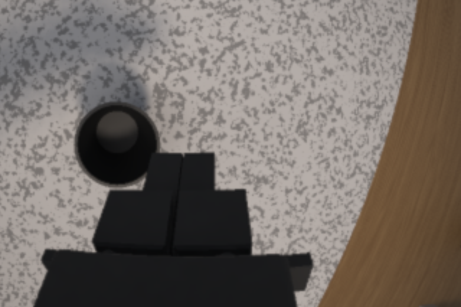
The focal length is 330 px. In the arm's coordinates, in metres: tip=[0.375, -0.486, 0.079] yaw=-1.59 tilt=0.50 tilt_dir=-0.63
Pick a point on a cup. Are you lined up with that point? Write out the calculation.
Cup: pixel (115, 144)
Where the gripper would land: (152, 128)
Gap right in the picture ≈ -0.034 m
Gap up in the picture ≈ -0.028 m
Picture right, in the arm's axes = (cos(yaw), sin(yaw)) = (cos(-1.59), sin(-1.59)) = (-0.019, -1.000)
Picture up, in the arm's axes = (-sin(yaw), cos(yaw)) = (1.000, -0.019)
Move = gap right * picture right + gap up * picture up = -0.034 * (-0.019, -1.000) + (-0.028) * (1.000, -0.019) = (-0.027, 0.035) m
Goal = tip + move = (0.375, -0.486) + (-0.027, 0.035) = (0.348, -0.451) m
Distance to move = sqrt((-0.027)^2 + 0.035^2) = 0.044 m
Lined up (within 0.02 m)? 0.044 >= 0.02, so no
